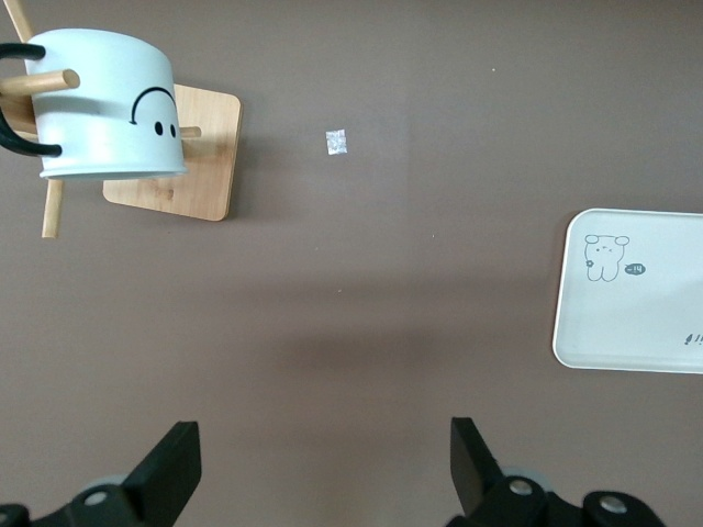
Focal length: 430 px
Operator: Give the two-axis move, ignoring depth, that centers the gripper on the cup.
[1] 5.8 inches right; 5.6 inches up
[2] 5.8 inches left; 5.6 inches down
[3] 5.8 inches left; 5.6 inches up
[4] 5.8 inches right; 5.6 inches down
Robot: 3
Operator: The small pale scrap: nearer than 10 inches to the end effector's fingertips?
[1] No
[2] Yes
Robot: 1
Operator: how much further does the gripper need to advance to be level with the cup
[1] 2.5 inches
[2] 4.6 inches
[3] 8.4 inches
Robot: 2
